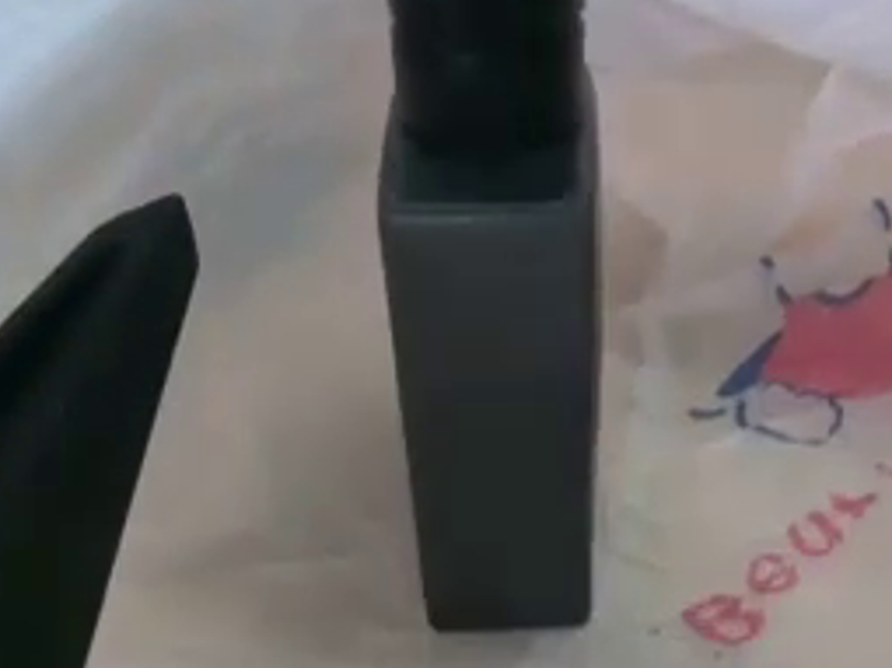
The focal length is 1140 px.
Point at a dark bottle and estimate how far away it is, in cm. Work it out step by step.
Location: (487, 313)
Opposite edges: (383, 249), (596, 242)
Span in the image = √((596 - 383)² + (249 - 242)²) = 213 px
Real span ≈ 3.1 cm
Distance = focal length · real span / span in the image = 1140 · 3.1 / 213 = 16.6 cm
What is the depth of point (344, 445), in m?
0.237
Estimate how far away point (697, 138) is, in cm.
30.5
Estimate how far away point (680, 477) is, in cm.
25.3
